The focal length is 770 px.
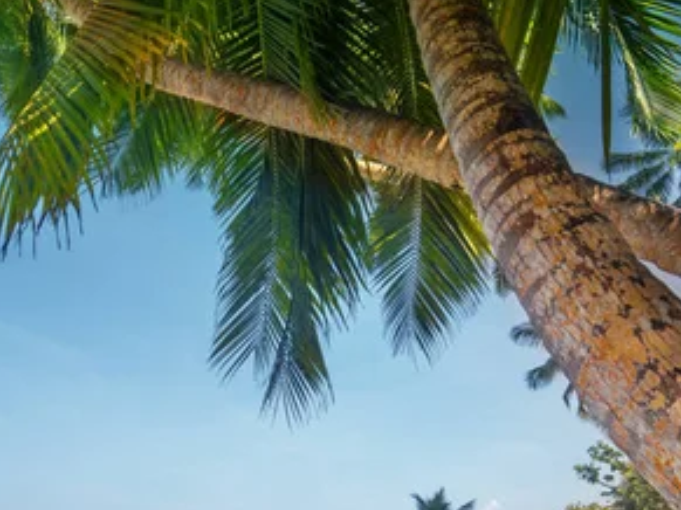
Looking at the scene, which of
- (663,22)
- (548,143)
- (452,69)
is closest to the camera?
(548,143)

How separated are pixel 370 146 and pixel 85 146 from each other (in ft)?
4.72

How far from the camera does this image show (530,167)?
1.91m

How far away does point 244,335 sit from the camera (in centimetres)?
605

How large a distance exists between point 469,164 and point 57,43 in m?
5.03

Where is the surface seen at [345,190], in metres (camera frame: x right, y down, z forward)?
(0.02, -0.45, 5.30)

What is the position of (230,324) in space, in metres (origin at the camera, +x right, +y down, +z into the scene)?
(-0.88, 0.54, 6.02)

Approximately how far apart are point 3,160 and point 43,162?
17 cm

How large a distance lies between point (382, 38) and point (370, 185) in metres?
1.50

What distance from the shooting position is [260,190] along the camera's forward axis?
18.5 feet

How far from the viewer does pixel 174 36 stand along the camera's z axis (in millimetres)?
3132

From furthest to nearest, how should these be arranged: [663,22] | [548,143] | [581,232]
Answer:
[663,22] > [548,143] > [581,232]

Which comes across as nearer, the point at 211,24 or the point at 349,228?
the point at 211,24

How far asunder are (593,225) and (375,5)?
3210 mm

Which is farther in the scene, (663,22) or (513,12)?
(663,22)

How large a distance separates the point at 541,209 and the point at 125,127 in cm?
489

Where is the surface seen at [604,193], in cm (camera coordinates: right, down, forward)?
(111, -26, 330)

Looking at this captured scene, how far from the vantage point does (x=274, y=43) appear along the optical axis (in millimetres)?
4310

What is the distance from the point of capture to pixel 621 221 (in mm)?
3150

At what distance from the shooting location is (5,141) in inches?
98.9

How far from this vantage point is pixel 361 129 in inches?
148

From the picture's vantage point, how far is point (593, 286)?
1.56 metres

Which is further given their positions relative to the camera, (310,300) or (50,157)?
(310,300)
